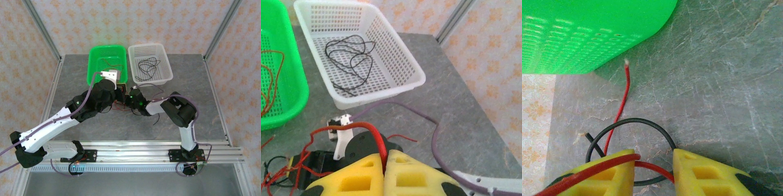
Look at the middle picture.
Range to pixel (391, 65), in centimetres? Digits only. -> 58.0
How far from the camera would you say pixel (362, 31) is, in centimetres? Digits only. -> 65.1
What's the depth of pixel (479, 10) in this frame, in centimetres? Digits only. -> 72.5
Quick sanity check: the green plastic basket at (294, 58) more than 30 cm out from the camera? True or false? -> True
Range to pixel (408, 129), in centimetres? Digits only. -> 52.2
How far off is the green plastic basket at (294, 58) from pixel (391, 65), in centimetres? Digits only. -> 28.4
